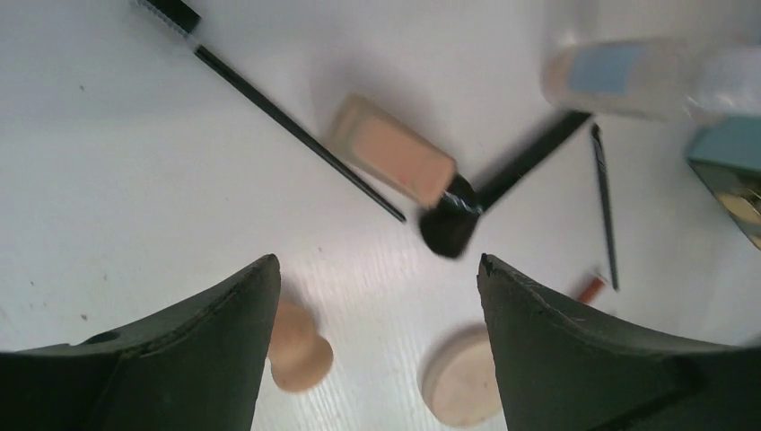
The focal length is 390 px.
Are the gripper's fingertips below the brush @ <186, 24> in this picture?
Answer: yes
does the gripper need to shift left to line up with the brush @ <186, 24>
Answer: yes
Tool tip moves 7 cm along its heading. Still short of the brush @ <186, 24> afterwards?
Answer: yes
